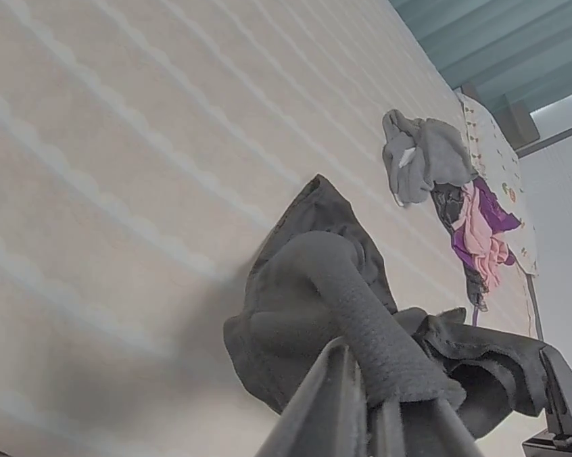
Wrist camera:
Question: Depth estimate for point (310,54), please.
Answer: approx. 0.543 m

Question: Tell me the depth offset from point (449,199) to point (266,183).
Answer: approx. -0.339 m

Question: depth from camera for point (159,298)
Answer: approx. 0.277 m

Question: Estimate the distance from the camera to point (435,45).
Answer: approx. 1.482 m

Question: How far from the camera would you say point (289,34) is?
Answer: approx. 0.514 m

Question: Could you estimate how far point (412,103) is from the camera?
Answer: approx. 0.849 m

